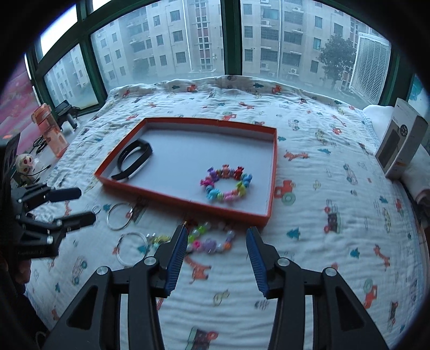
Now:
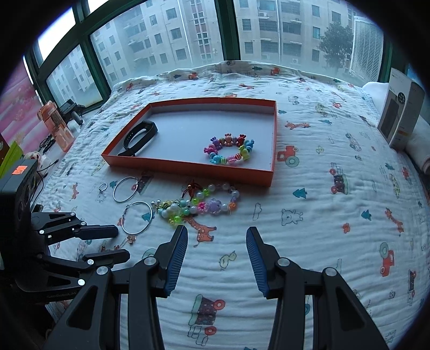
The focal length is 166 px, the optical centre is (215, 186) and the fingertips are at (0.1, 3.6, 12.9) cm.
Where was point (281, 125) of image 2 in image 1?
[279, 154]
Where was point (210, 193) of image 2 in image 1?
[206, 231]
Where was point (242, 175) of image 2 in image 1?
[238, 216]
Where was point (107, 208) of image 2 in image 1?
[100, 234]
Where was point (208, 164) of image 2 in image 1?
[204, 200]
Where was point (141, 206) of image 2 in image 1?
[136, 237]
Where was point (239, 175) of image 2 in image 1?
[235, 216]
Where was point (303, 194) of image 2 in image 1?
[297, 234]
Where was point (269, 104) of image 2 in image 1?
[269, 131]
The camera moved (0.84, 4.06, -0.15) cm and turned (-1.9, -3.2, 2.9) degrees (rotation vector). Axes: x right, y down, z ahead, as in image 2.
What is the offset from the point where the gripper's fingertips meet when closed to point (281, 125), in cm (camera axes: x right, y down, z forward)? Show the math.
Match in image 1: (279, 154)
Lens distortion: too large to triangulate
Estimated depth: about 27.2 cm
Right of the camera: about 12.0 cm
Down from the camera: about -11.2 cm
Offset = (right, down, depth) - fingertips = (12.0, -11.2, 27.2) - (0.1, 3.6, 12.9) = (11.9, -14.8, 14.3) cm
Would closing now pinch that exact spot? no
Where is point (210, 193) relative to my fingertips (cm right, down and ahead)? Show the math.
Match in image 1: (206, 231)
Lens distortion: small
Without the rotation = (206, 231) rotated by (1.9, 3.2, -2.9) degrees = (217, 225)
Disparity in y = 225 - 193 = 32 px
Pixels from centre = 225 - 186 = 39 px
Depth = (focal length * move down - pixels from centre * move ahead) / disparity = (166 * 4.06 - 39 * (-0.15)) / 32 = (673.96 - (-5.85)) / 32 = 679.81 / 32 = 21.2 cm
Right of the camera = (x - centre x) * depth / focal length = (210 - 215) * 21.2 / 166 = -0.6 cm
Down from the camera = (y - centre y) * depth / focal length = (193 - 186) * 21.2 / 166 = 0.9 cm
Offset = (right, down, depth) - fingertips = (-0.6, 0.9, 21.2) - (0.1, 3.6, 12.9) = (-0.7, -2.7, 8.3) cm
Would closing now pinch that exact spot? no
